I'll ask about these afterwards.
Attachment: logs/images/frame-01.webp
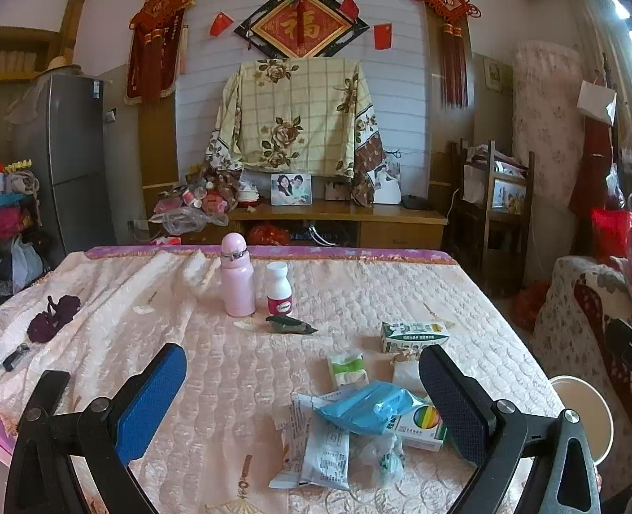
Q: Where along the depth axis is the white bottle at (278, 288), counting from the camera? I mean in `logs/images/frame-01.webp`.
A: ~20.6 inches
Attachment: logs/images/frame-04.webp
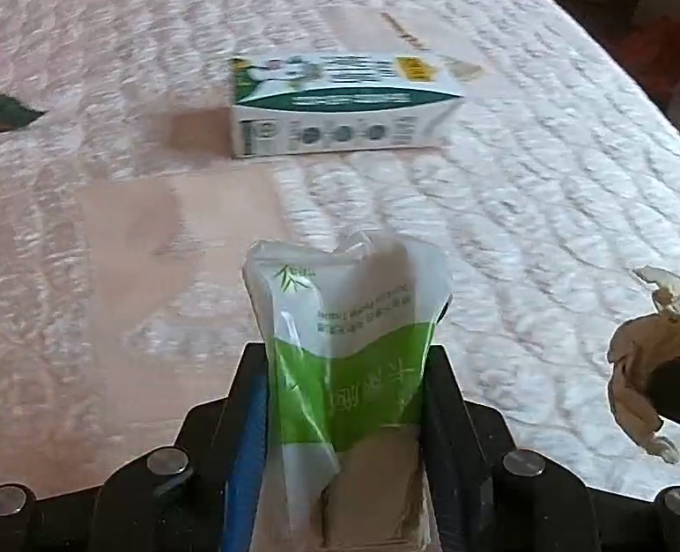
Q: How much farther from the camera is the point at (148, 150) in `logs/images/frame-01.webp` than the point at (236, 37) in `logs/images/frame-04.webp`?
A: 51.8 inches
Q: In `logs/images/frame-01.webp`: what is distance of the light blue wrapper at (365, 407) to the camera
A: ~10.6 inches
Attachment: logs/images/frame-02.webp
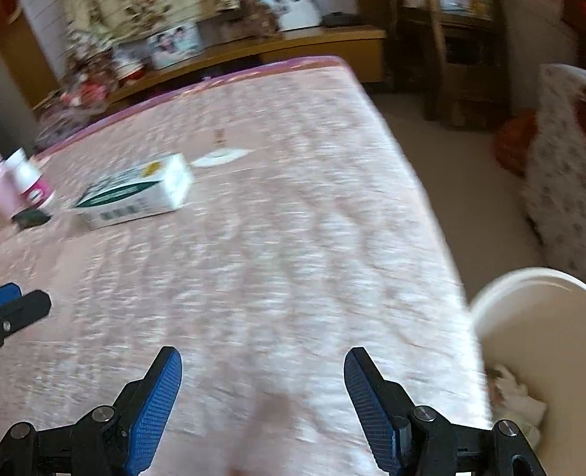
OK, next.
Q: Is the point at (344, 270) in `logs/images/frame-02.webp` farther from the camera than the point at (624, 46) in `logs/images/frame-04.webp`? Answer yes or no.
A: No
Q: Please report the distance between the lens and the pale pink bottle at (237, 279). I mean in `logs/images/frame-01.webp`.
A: ~20.2 inches
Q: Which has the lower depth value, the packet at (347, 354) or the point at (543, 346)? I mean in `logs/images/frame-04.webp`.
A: The packet at (347, 354)
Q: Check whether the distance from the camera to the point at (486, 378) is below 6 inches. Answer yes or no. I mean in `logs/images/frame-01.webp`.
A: No
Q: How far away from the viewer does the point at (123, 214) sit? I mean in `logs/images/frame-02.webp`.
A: ~10.5 inches
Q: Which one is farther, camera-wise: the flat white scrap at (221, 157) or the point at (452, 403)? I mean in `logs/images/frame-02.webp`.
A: The flat white scrap at (221, 157)
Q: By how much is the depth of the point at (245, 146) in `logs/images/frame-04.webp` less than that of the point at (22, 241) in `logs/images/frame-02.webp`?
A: 1.9 inches
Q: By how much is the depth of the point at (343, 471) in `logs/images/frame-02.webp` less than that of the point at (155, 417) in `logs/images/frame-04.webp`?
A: 3.2 inches
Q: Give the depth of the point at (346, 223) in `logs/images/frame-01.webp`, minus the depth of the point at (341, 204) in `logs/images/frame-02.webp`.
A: 55.1 inches
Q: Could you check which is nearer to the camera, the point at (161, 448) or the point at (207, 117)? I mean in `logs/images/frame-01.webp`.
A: The point at (161, 448)
